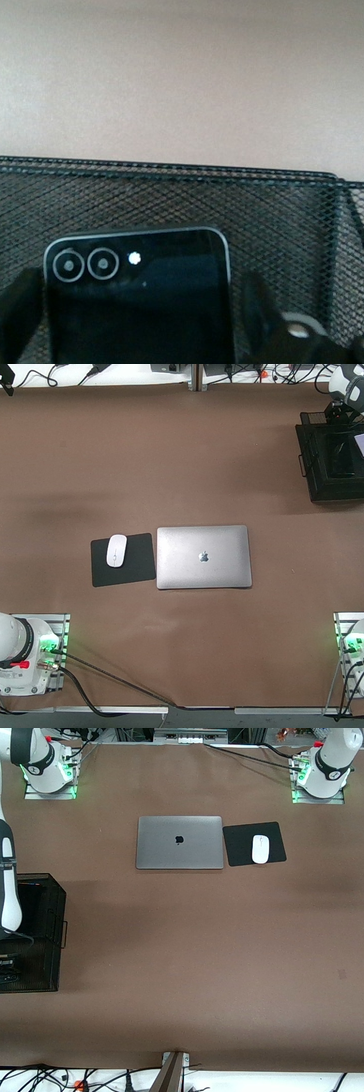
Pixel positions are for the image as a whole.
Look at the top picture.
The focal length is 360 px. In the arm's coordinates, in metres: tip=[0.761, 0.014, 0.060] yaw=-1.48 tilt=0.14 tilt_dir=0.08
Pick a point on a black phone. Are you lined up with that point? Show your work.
Black phone: pixel (137, 298)
Spot straight below the gripper: (145, 282)
Offset right in the picture: about -0.002 m
Offset up in the picture: about 0.001 m
Picture right, in the arm's axes = (cos(yaw), sin(yaw)) = (cos(-1.48), sin(-1.48)) = (0.091, -0.996)
Picture up, in the arm's axes = (-sin(yaw), cos(yaw)) = (0.996, 0.091)
Move = offset right * picture right + offset up * picture up = -0.002 * (0.091, -0.996) + 0.001 * (0.996, 0.091) = (0.001, 0.002) m
New position = tip + move = (0.761, 0.014) + (0.001, 0.002) = (0.762, 0.016) m
Length of the move = sqrt(0.001^2 + 0.002^2) = 0.002 m
Lined up (within 0.02 m)? 0.002 < 0.02, so yes
